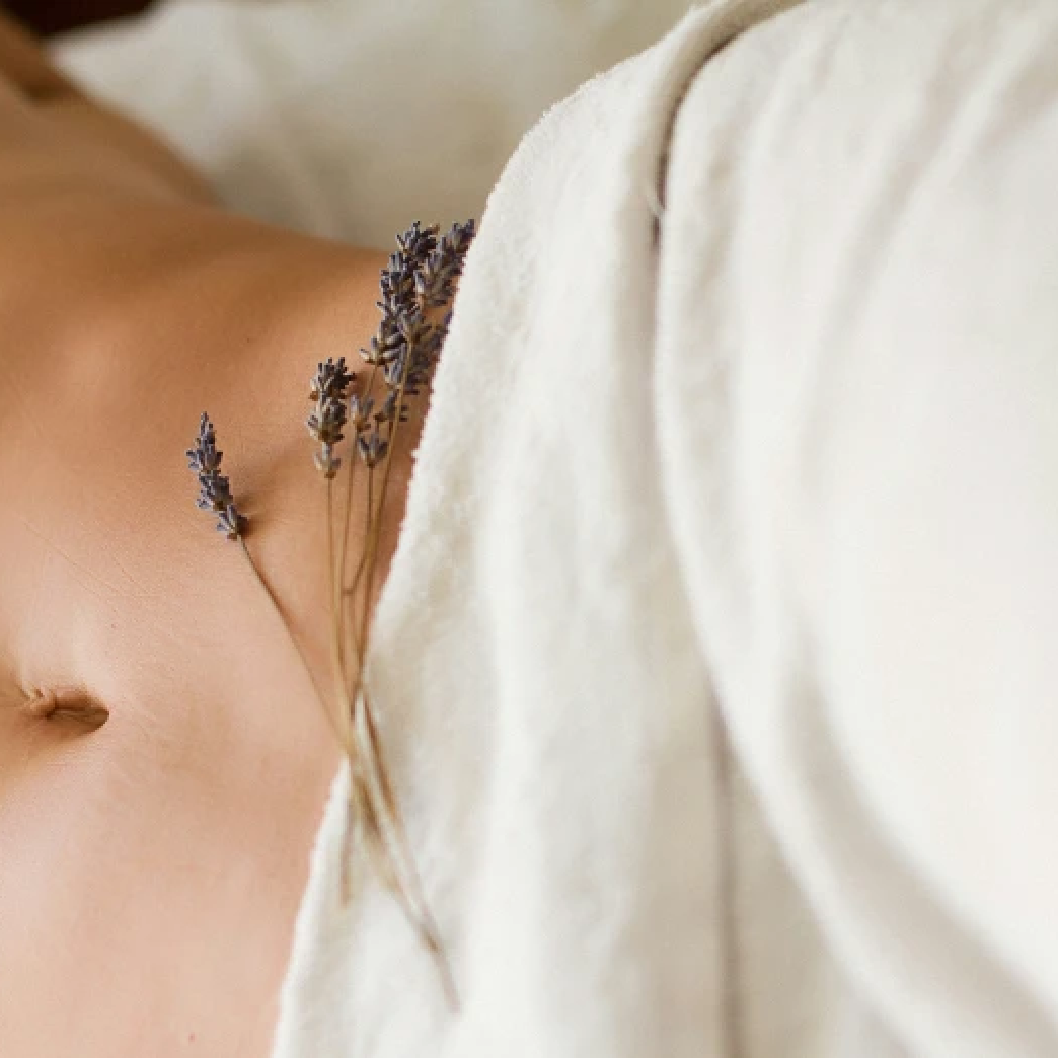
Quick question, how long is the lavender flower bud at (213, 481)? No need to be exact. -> 0.03 m
